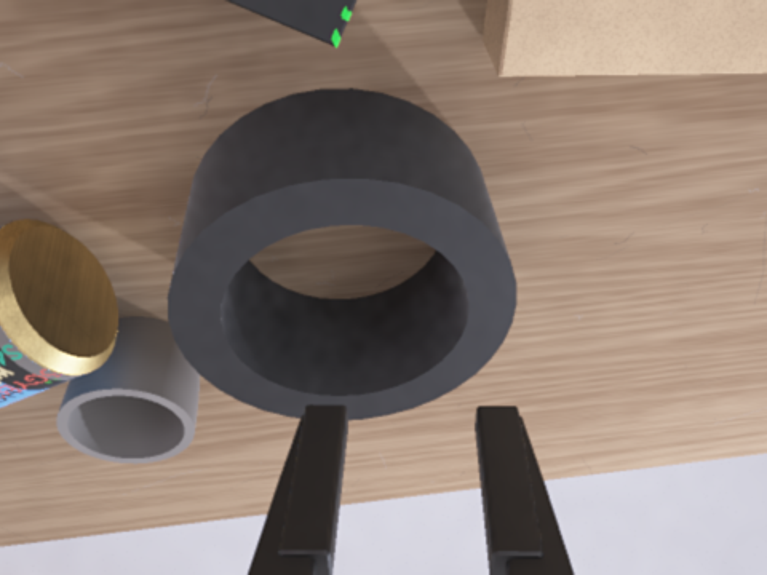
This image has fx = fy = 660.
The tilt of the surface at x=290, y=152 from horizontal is 90°.
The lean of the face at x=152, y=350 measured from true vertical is 4°.
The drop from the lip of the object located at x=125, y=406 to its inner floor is 1.3 in.
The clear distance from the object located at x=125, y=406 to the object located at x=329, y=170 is 1.1 in.
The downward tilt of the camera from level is 46°.
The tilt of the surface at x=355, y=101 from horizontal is 90°.
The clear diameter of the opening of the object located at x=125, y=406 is 1.6 in.
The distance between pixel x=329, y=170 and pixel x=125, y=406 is 6.4 in.
